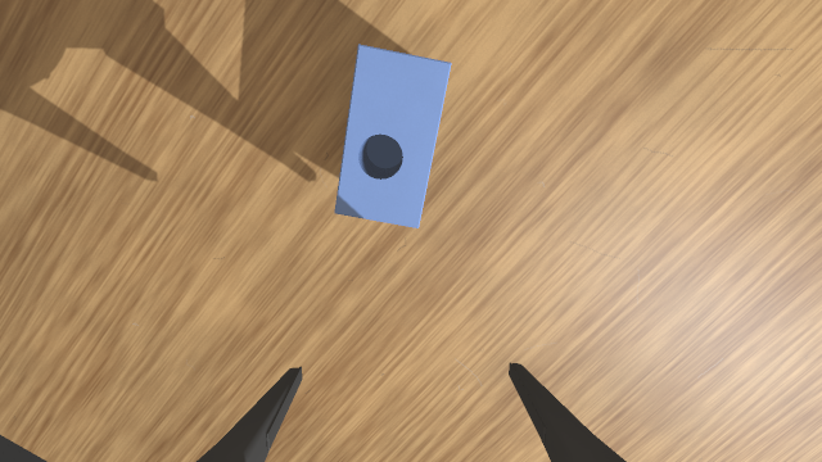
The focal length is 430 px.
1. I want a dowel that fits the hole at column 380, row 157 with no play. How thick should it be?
1.7 cm.
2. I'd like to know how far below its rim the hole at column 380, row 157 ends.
3.2 cm.
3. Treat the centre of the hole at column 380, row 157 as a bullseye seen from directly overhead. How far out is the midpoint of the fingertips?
7.0 cm.
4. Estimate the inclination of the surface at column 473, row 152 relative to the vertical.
90 deg.
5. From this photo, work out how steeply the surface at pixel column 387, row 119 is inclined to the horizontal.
0 deg.
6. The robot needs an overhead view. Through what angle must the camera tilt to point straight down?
16 deg.
